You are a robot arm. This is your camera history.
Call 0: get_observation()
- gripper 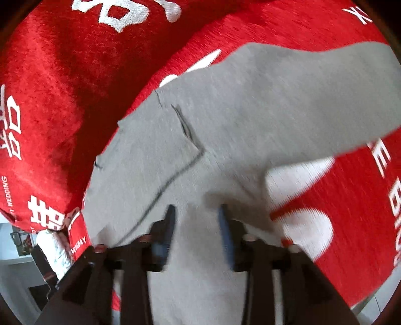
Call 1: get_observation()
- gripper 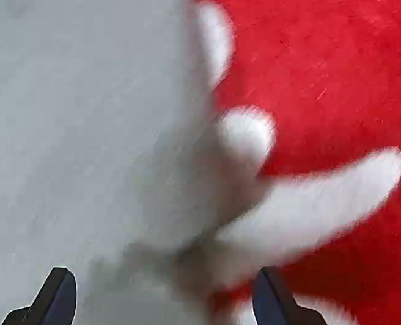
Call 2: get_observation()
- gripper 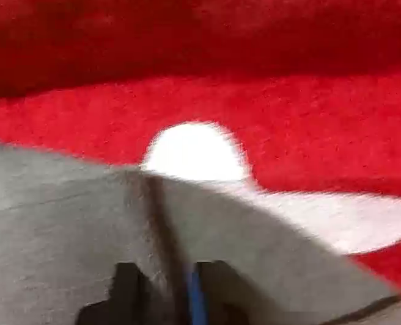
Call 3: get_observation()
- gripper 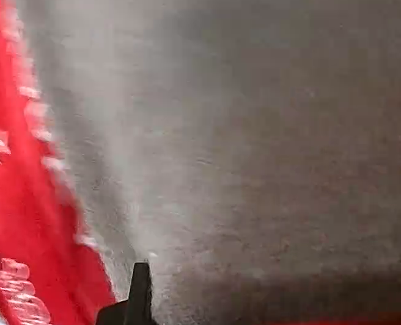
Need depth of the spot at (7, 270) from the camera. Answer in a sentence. It's roughly 0.465 m from the lens.
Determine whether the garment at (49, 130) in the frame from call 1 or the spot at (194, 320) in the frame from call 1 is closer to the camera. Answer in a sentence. That would be the spot at (194, 320) in the frame from call 1.
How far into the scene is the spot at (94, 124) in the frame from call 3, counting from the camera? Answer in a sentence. I'd estimate 0.134 m.
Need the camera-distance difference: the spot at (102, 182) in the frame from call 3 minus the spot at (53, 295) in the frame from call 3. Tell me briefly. Close to -0.251 m.
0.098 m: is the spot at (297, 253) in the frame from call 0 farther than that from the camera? No
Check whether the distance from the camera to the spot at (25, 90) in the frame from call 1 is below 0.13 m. No
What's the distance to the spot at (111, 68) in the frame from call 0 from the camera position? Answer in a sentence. That's 0.194 m.
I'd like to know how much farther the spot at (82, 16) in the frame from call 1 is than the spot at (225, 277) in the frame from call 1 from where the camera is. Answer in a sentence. The spot at (82, 16) in the frame from call 1 is farther by 0.033 m.
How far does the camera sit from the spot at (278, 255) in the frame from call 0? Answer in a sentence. I'd estimate 0.067 m.
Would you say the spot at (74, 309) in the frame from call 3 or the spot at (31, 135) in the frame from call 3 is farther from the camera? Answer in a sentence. My answer is the spot at (74, 309) in the frame from call 3.
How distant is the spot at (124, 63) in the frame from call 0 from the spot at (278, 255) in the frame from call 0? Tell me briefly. About 0.318 m apart.
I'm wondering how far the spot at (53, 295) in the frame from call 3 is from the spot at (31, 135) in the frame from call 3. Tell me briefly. Estimated: 0.213 m.
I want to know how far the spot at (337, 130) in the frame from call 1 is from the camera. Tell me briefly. 0.144 m or so.
